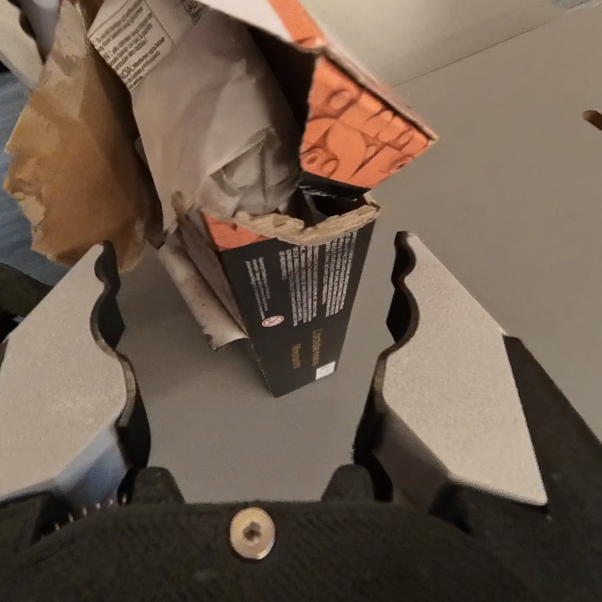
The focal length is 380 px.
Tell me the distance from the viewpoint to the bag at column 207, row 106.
About 11.8 centimeters.
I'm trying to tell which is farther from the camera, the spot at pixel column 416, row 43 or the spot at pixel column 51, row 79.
The spot at pixel column 416, row 43.
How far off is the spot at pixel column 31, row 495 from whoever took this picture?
About 5.7 centimeters.
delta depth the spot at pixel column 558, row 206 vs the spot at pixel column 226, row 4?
About 33.1 centimeters.
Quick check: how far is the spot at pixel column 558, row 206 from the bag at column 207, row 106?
About 41.2 centimeters.
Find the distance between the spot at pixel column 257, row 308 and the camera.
About 19.4 centimeters.
